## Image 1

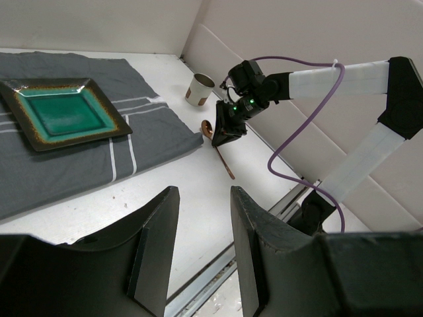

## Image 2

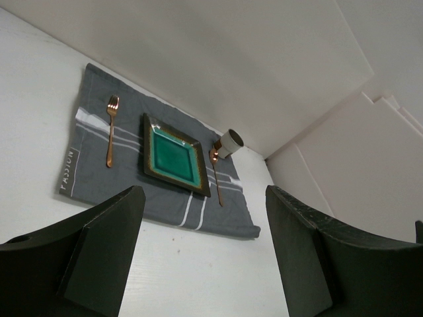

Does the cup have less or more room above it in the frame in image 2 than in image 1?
more
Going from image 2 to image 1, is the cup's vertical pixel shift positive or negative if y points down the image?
negative
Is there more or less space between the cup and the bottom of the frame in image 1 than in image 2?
more
